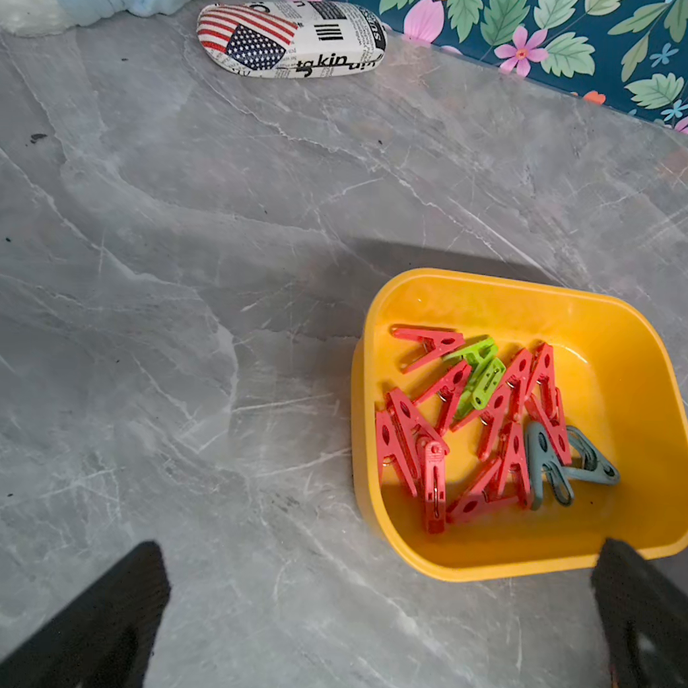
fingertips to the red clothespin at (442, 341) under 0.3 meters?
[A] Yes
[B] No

[A] Yes

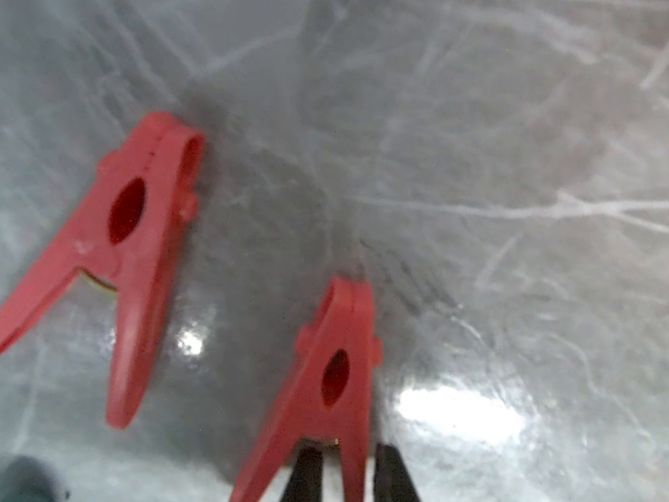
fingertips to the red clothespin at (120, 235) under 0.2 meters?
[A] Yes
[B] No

[A] Yes

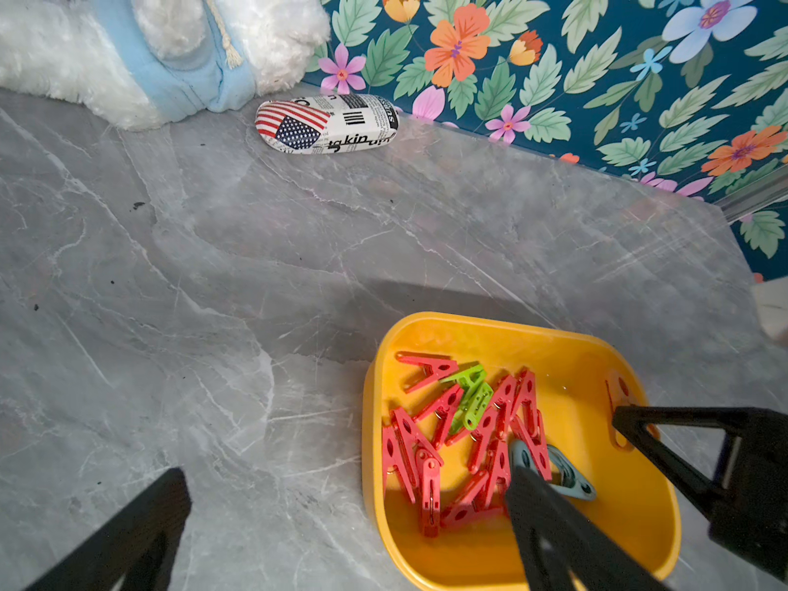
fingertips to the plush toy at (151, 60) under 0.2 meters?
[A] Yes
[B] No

[B] No

